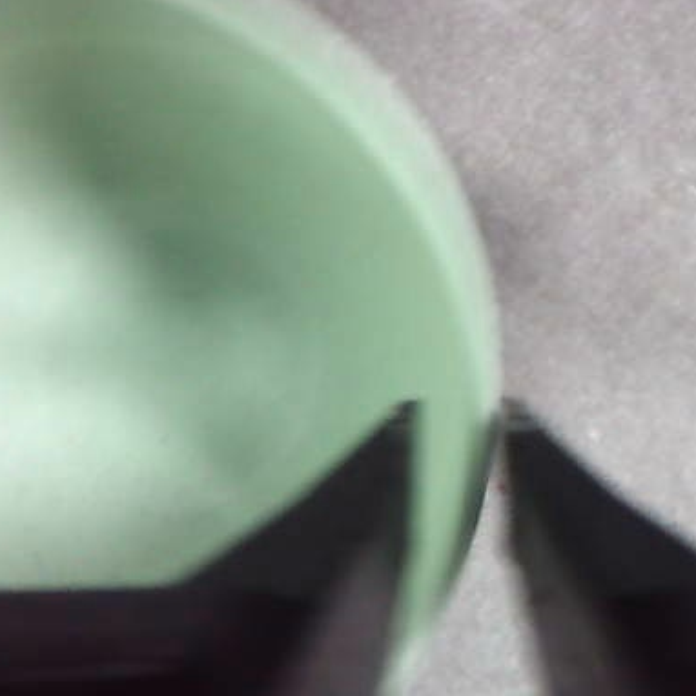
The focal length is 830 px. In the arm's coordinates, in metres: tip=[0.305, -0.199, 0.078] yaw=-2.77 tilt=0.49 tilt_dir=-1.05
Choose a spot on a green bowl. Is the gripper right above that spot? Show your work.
Green bowl: pixel (102, 277)
Where the gripper would land: (468, 420)
Gap right in the picture: about -0.086 m
Gap up in the picture: about 0.030 m
Picture right, in the arm's axes = (cos(yaw), sin(yaw)) = (cos(-2.77), sin(-2.77)) = (-0.932, -0.363)
Picture up, in the arm's axes = (-sin(yaw), cos(yaw)) = (0.363, -0.932)
Move = gap right * picture right + gap up * picture up = -0.086 * (-0.932, -0.363) + 0.030 * (0.363, -0.932) = (0.091, 0.003) m
Goal = tip + move = (0.305, -0.199) + (0.091, 0.003) = (0.396, -0.196) m
Length of the move = sqrt(0.091^2 + 0.003^2) = 0.091 m
Lined up (within 0.02 m)? 0.091 >= 0.02, so no
